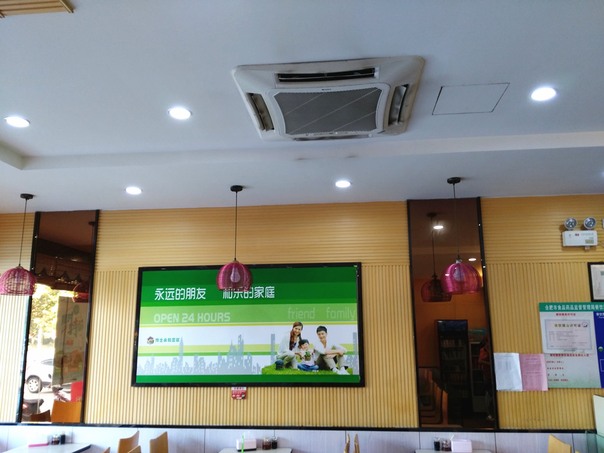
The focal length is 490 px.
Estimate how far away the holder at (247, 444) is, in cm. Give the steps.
Opposite edges: (236, 445), (256, 444)
Actual size ≈ 17.4 cm
Apparent size = √((256 − 236)² + (445 − 444)²) = 20 px
Distance from the camera = focal length × actual size ÷ apparent size = 490 × 17.4 ÷ 20 = 426.3 cm
